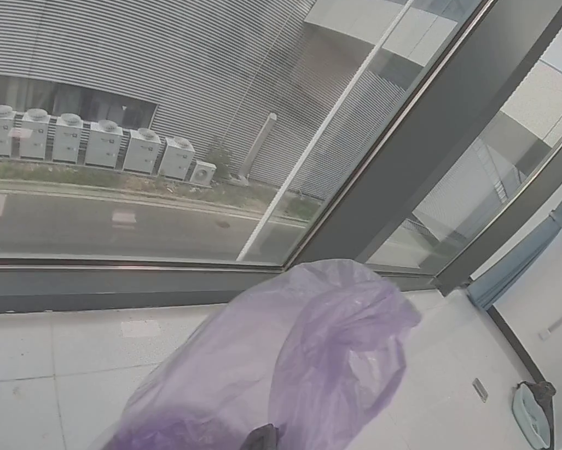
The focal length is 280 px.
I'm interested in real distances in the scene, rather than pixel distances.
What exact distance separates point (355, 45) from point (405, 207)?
14.25 inches

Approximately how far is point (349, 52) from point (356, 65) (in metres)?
0.032

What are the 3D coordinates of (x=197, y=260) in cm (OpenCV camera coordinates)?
(-20.1, 8.3, 66.9)

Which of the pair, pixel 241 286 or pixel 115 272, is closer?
pixel 115 272

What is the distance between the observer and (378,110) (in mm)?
628

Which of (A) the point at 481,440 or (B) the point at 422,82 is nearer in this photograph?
(B) the point at 422,82

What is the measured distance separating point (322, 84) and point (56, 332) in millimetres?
676

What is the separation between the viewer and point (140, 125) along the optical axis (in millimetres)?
425

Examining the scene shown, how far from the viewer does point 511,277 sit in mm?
1971

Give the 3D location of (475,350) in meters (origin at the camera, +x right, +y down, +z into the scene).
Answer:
(1.210, 0.707, 1.427)

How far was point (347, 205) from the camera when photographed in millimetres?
737

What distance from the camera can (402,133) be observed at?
646 mm

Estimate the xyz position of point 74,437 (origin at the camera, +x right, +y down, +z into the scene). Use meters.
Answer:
(-0.323, 0.310, 0.292)

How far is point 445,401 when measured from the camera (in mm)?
869

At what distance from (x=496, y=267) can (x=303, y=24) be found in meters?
2.496

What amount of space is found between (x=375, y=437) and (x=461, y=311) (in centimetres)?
161.4

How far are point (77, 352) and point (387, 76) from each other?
0.817 metres

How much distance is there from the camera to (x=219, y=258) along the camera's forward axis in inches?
27.64

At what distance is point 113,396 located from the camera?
0.379m

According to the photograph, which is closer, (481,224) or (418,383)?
(418,383)

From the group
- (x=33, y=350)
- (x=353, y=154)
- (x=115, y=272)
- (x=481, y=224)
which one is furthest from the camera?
(x=481, y=224)

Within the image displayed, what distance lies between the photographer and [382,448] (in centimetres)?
56.7

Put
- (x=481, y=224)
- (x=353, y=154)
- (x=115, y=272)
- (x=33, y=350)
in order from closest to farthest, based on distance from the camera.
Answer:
(x=33, y=350) < (x=115, y=272) < (x=353, y=154) < (x=481, y=224)
